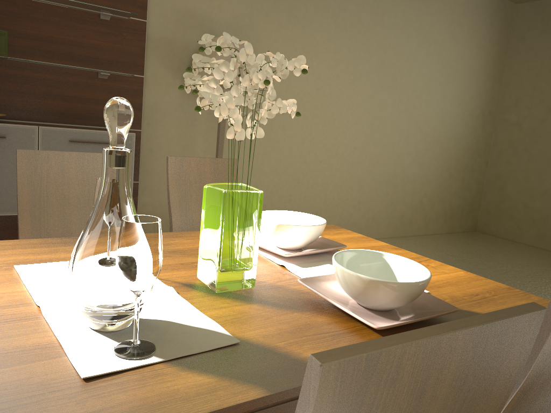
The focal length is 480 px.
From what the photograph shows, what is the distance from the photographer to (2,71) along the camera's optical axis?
312 cm

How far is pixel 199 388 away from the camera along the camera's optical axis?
737 mm

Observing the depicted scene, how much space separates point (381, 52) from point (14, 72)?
11.3 ft

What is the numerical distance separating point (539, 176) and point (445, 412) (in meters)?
6.20

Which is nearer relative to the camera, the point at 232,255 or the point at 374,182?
the point at 232,255

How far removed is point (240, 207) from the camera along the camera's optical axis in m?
1.13

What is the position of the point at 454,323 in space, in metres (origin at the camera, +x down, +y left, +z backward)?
(0.12, -0.19, -0.50)

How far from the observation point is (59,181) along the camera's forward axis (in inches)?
71.5

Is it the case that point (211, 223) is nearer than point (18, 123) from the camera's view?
Yes

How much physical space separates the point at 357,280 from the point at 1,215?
270 cm

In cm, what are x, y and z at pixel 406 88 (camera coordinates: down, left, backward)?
(-131, -145, -529)

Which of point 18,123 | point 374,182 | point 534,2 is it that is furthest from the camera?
point 534,2

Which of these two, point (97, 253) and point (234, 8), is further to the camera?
point (234, 8)

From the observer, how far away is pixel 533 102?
234 inches

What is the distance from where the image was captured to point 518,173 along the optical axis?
20.0 feet

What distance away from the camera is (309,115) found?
15.1 feet

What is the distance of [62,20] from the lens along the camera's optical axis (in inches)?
128

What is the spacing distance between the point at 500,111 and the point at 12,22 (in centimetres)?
567

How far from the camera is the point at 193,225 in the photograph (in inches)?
83.0

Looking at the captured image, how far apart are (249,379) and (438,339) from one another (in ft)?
1.31

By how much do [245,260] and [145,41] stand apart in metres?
2.92

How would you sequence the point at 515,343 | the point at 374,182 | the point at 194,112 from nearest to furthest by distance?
1. the point at 515,343
2. the point at 194,112
3. the point at 374,182

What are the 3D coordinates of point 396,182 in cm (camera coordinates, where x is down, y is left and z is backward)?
(-28, -140, -551)
